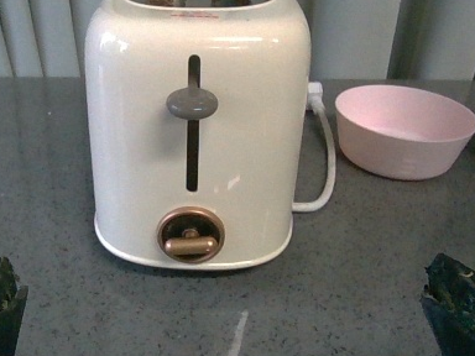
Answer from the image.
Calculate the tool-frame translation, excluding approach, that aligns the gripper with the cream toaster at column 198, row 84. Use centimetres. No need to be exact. right: 1 centimetre / down: 2 centimetres
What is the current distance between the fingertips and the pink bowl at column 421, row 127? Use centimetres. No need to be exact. 43 centimetres
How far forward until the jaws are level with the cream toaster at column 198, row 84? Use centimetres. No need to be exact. 15 centimetres
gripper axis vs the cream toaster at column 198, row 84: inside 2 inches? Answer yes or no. yes
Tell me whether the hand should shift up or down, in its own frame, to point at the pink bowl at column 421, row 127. down
